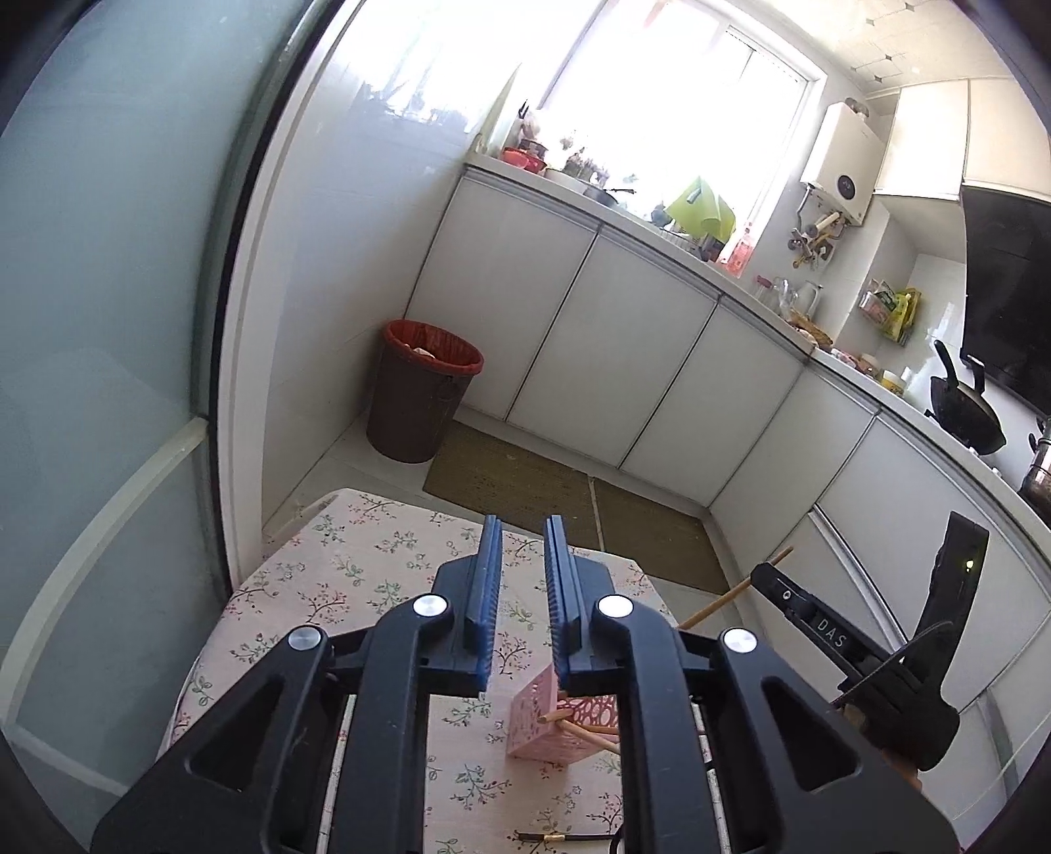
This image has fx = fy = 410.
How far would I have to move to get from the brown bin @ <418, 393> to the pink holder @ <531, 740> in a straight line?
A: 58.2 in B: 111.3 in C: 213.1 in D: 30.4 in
D
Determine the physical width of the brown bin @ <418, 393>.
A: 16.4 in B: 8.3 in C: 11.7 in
B
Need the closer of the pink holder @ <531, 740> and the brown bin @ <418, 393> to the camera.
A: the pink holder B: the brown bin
A
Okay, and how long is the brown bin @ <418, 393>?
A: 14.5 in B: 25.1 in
A
